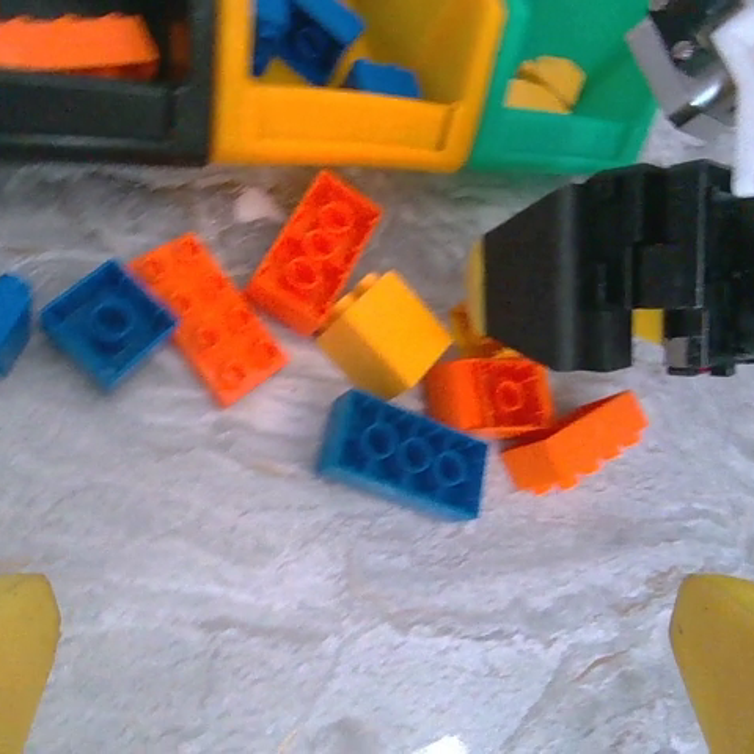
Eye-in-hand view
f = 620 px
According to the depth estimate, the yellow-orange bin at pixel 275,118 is 23 cm from the camera.
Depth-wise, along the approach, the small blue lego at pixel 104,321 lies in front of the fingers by 12 cm.
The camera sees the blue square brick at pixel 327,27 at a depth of 27 cm.
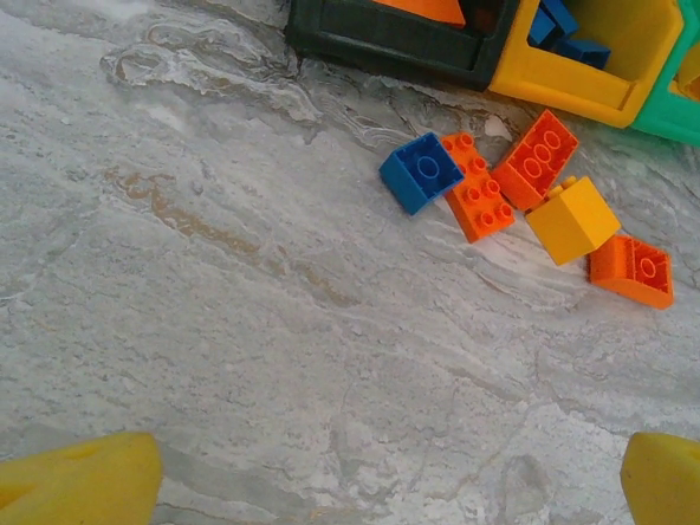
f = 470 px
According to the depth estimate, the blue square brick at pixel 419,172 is 24 cm from the camera.
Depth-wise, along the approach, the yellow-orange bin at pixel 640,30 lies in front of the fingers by 28 cm.
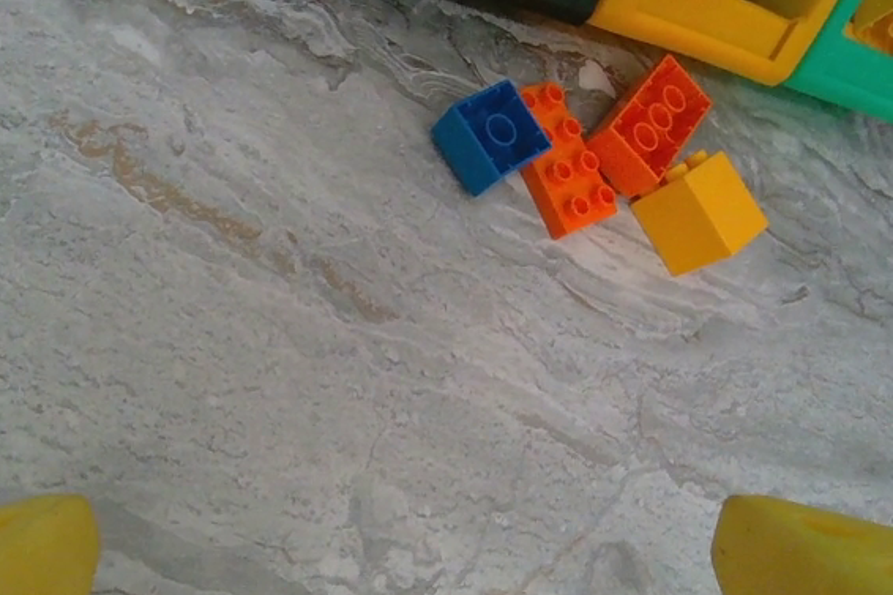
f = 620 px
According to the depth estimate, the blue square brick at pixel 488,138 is 23 cm from the camera.
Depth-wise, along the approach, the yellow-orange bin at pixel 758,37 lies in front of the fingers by 24 cm.
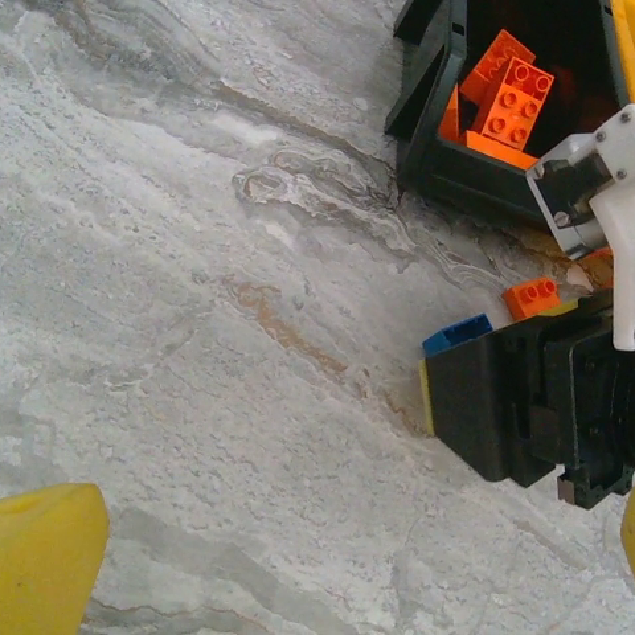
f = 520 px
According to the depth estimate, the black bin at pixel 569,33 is 35 cm from the camera.
